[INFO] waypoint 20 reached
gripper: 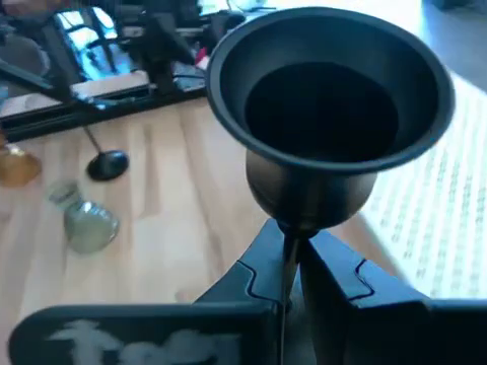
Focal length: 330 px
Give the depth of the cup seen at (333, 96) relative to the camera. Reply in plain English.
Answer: 9 cm from the camera.
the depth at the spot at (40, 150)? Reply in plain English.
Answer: 63 cm.
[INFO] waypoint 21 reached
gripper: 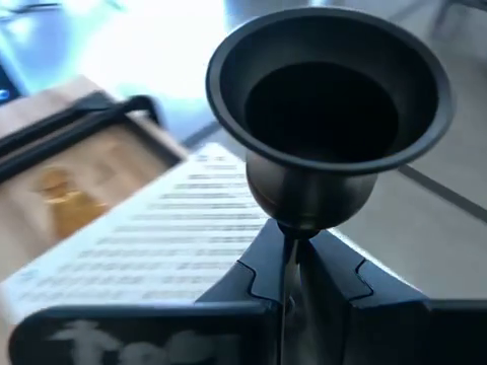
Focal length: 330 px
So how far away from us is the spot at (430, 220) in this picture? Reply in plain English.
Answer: I'd estimate 140 cm.
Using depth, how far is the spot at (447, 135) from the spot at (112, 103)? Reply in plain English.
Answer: Around 179 cm, point to point.
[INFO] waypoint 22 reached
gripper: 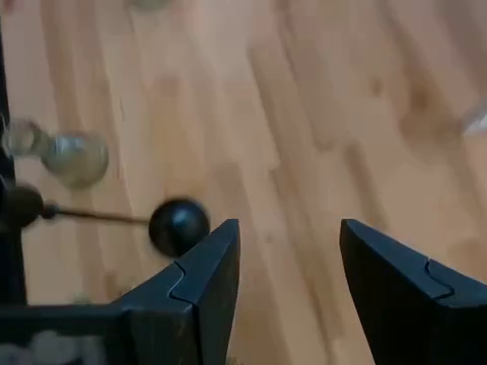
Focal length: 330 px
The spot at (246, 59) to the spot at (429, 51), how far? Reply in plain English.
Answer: About 21 cm.
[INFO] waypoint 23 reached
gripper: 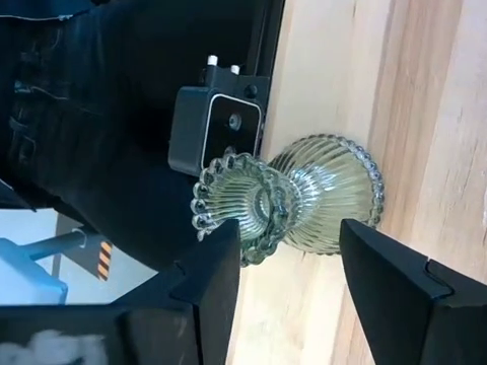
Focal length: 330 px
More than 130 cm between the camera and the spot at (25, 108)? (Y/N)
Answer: N
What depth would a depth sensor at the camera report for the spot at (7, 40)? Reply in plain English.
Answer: Approximately 51 cm.
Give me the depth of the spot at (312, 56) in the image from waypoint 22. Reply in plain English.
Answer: About 38 cm.
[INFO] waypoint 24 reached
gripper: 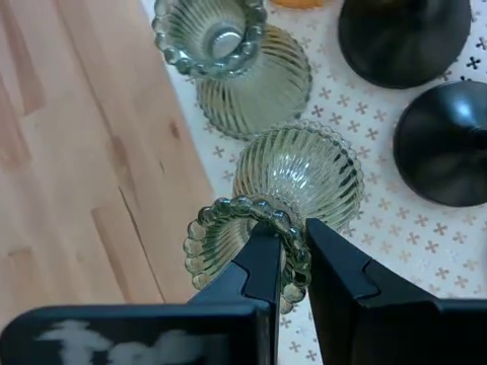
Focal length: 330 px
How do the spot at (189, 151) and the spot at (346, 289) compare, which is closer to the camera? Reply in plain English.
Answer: The spot at (346, 289) sits closer.
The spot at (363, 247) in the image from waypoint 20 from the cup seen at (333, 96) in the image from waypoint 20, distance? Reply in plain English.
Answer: Just about 36 cm.
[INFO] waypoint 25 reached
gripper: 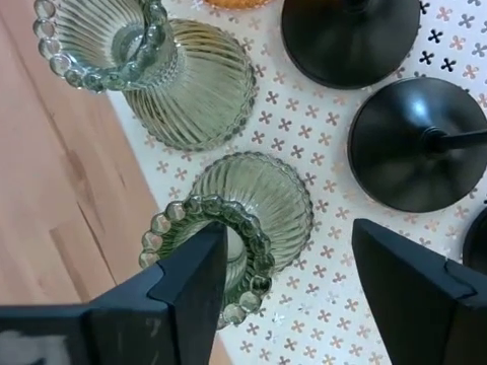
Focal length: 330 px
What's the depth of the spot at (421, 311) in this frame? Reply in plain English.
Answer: About 7 cm.
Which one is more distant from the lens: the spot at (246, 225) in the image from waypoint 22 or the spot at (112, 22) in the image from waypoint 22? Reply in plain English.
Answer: The farther one is the spot at (112, 22) in the image from waypoint 22.
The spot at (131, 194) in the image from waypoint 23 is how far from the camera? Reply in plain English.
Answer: The camera is 53 cm from the spot at (131, 194) in the image from waypoint 23.
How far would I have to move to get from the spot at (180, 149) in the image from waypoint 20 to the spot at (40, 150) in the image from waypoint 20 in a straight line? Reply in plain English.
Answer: About 27 cm.
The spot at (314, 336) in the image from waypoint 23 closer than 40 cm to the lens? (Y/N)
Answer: Y
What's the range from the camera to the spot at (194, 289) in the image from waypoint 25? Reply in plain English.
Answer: 7 cm.
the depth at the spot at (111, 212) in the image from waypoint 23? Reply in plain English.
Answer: About 55 cm.
